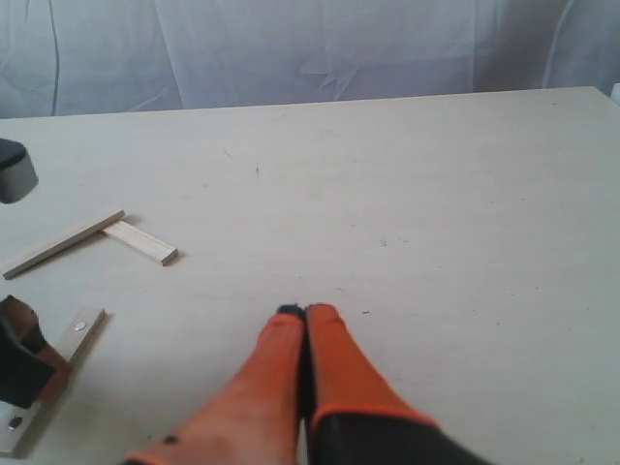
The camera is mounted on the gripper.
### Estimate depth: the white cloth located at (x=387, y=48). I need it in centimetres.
72

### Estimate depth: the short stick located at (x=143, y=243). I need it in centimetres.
42

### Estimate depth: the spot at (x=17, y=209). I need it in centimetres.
50

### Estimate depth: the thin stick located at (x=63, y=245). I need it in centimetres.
43

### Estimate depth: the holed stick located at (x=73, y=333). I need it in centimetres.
35

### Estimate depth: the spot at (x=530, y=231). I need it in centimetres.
41

